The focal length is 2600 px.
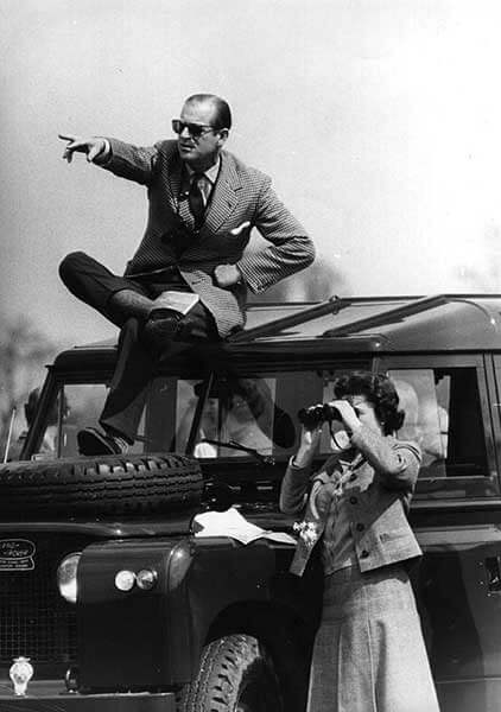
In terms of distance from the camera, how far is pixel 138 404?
12145 millimetres

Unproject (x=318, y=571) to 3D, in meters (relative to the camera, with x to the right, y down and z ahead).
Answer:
(0.28, 0.90, 10.82)

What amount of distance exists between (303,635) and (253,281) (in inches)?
88.4

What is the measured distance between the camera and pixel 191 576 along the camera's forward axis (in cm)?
1014

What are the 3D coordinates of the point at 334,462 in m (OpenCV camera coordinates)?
(0.35, 0.45, 11.00)

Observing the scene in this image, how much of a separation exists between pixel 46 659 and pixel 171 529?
0.73 metres

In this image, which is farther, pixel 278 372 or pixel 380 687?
pixel 278 372

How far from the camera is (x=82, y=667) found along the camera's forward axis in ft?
33.3

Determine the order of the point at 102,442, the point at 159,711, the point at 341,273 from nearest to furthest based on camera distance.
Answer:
the point at 159,711 < the point at 102,442 < the point at 341,273

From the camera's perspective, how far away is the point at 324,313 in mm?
13217

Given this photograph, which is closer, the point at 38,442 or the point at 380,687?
the point at 380,687

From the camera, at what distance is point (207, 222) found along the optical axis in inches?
488

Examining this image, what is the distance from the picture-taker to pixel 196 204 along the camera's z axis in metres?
12.4

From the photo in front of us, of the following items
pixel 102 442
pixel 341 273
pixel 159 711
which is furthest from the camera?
pixel 341 273

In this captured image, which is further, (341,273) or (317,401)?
(341,273)

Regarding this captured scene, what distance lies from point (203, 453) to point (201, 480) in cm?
109

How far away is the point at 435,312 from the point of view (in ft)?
40.5

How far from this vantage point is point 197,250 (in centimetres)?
1252

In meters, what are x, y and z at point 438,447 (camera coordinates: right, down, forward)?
(0.85, 0.41, 11.69)

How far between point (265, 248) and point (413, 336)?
3.75 ft

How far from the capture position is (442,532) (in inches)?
442

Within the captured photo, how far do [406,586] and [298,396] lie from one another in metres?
1.81

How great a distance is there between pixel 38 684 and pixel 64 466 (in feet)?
2.92
